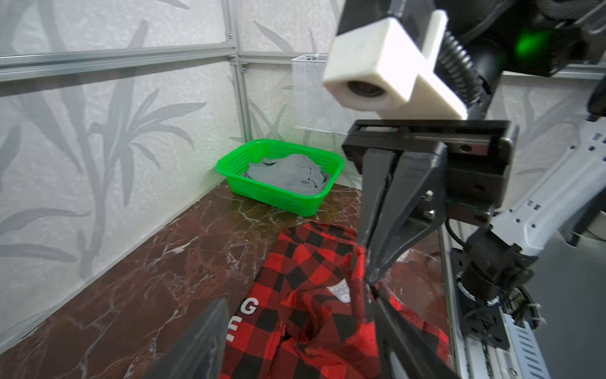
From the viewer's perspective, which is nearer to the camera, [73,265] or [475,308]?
[475,308]

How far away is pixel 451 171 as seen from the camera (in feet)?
0.449

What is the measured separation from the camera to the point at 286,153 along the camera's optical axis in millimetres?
792

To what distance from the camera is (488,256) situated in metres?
0.354

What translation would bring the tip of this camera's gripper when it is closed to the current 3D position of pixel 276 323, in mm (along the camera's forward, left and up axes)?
(281, 45, -171)

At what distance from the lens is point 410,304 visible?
0.425m

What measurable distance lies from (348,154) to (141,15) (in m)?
0.607

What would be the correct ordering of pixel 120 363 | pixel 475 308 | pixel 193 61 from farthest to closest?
pixel 193 61, pixel 475 308, pixel 120 363

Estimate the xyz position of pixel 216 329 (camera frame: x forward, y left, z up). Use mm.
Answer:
(81, 32, -50)

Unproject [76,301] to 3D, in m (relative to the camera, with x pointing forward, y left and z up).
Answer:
(0.430, 0.457, -0.214)

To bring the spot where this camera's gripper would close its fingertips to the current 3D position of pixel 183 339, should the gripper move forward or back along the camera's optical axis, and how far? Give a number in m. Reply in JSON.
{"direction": "back", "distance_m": 0.025}

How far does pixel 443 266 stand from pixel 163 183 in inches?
30.01

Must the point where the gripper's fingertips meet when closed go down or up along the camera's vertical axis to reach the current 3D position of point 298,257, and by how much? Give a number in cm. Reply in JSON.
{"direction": "down", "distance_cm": 9.7}

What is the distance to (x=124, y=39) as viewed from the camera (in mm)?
460

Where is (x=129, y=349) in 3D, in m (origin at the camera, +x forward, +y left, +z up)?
(0.365, 0.297, -0.259)

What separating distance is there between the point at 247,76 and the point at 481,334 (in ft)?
2.941

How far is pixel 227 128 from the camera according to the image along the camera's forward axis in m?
0.797

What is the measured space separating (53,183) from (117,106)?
0.187 metres

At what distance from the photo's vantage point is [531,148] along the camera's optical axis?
554mm

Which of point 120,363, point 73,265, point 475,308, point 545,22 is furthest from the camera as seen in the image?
point 73,265

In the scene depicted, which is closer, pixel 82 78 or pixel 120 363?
pixel 120 363

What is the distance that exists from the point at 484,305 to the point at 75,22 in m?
0.914

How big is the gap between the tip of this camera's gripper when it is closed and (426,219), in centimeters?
11.1

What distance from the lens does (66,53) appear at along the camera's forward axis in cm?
36.3

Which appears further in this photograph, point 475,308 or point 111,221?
point 111,221

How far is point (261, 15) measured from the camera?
0.654 metres

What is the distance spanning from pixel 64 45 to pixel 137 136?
7.40 inches
